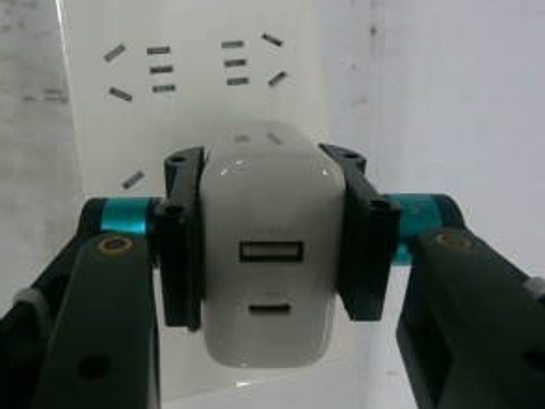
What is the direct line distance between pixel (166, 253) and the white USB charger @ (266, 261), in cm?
roughly 2.3 centimeters
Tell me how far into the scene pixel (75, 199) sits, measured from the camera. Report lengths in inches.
roughly 5.9 inches
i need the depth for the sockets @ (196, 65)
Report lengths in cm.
roughly 13.4 centimeters
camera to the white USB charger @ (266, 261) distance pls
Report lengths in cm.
roughly 9.2 centimeters
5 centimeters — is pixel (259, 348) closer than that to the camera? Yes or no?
no
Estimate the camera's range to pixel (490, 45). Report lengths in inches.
roughly 8.0 inches
